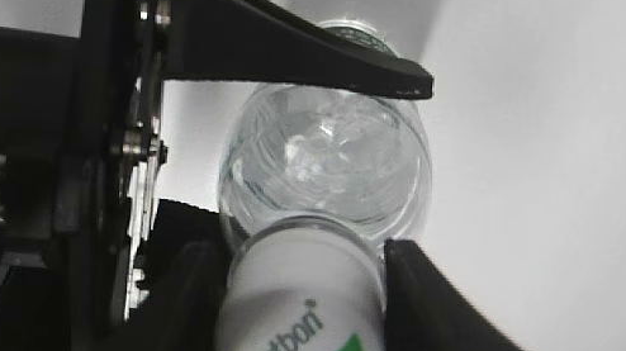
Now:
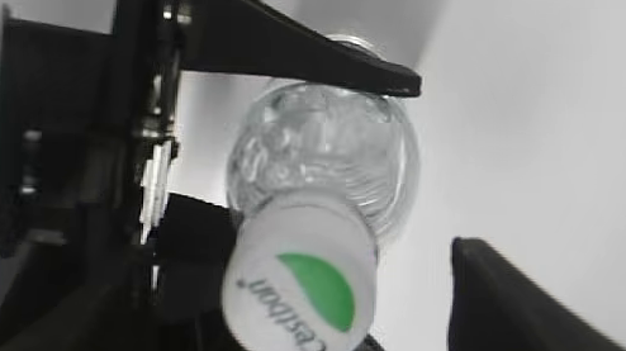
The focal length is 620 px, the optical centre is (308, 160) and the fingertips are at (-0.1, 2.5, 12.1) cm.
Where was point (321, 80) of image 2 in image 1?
[322, 83]
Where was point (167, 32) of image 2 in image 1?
[146, 33]
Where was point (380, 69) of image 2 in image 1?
[388, 70]
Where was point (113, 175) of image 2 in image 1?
[92, 199]
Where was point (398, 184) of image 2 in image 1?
[410, 197]
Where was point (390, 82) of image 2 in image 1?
[400, 85]
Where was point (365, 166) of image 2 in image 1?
[375, 178]
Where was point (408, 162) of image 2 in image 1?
[420, 173]
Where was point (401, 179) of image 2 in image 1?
[413, 191]
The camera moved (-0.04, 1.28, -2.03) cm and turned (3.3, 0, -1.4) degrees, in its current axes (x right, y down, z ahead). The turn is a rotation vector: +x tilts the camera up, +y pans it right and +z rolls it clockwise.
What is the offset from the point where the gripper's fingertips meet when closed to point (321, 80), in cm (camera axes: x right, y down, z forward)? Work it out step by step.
Same point in image 1: (322, 83)
Lens distortion: small
Without the rotation = (322, 83) rotated by (-3.3, 0, 1.4) degrees = (323, 119)
Disparity in y = 119 - 80 = 39 px
Pixels from centre = 119 - 160 = -41 px
Depth = (focal length * move down - pixels from centre * move ahead) / disparity = (620 * 1.28 - (-41) * (-2.03)) / 39 = (793.6 - 83.23) / 39 = 710.37 / 39 = 18.2 cm
Right of the camera = (x - centre x) * depth / focal length = (321 - 308) * 18.2 / 620 = 0.4 cm
Down from the camera = (y - centre y) * depth / focal length = (80 - 160) * 18.2 / 620 = -2.3 cm
From the fingertips = (right, down, depth) - fingertips = (0.4, -2.3, 18.2) - (-0.1, 2.5, 12.1) = (0.5, -4.8, 6.1) cm
If I closed now, would that point be between the fingertips? no
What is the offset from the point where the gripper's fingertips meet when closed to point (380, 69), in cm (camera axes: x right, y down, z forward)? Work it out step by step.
Same point in image 1: (388, 70)
Lens distortion: small
Without the rotation = (388, 70) rotated by (-3.3, 0, 1.4) degrees = (389, 108)
Disparity in y = 108 - 69 = 39 px
Pixels from centre = 108 - 160 = -52 px
Depth = (focal length * move down - pixels from centre * move ahead) / disparity = (620 * 1.28 - (-52) * (-2.03)) / 39 = (793.6 - 105.56) / 39 = 688.04 / 39 = 17.6 cm
Right of the camera = (x - centre x) * depth / focal length = (380 - 308) * 17.6 / 620 = 2.0 cm
Down from the camera = (y - centre y) * depth / focal length = (69 - 160) * 17.6 / 620 = -2.6 cm
From the fingertips = (right, down, depth) - fingertips = (2.0, -2.6, 17.6) - (-0.1, 2.5, 12.1) = (2.1, -5.1, 5.5) cm
If I closed now, would that point be between the fingertips? no
